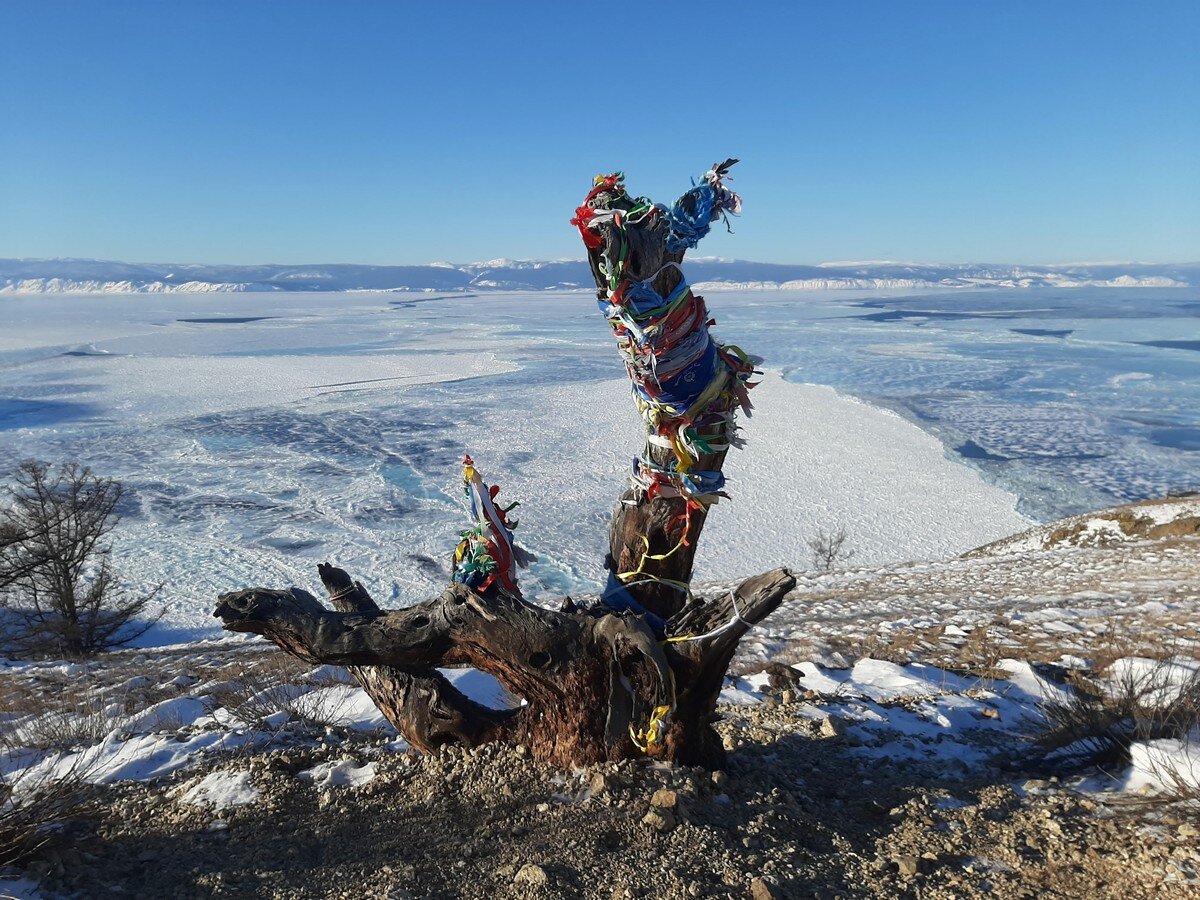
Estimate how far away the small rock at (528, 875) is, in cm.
234.2
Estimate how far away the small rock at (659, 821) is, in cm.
260.7
